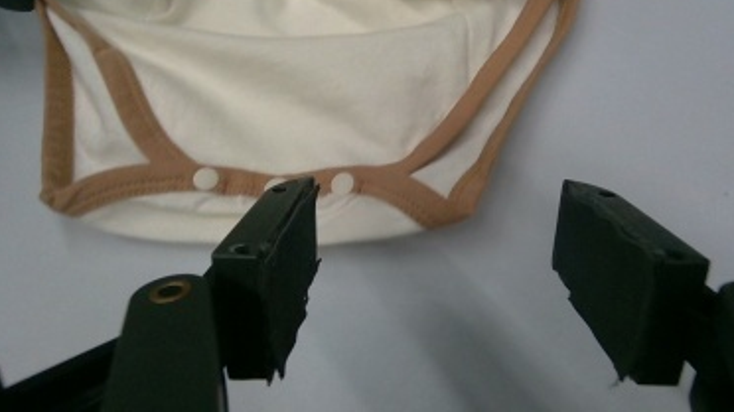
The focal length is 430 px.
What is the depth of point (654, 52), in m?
0.181
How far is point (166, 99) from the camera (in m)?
0.177
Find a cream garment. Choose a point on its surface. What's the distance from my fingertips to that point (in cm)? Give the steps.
Where the fingertips would meet: at (427, 200), depth ≈ 11.2 cm
Cream garment: at (263, 62), depth ≈ 18.1 cm
Ahead = object depth - fingertip depth = 18.1 - 11.2 = 6.9 cm
Right of the fingertips ≈ -6.4 cm
Down from the fingertips ≈ -5.4 cm
Distance = √(ahead² + right² + down²) = √(6.9² + (-6.4)² + (-5.4)²) = 10.9 cm
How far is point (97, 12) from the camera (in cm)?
20.1
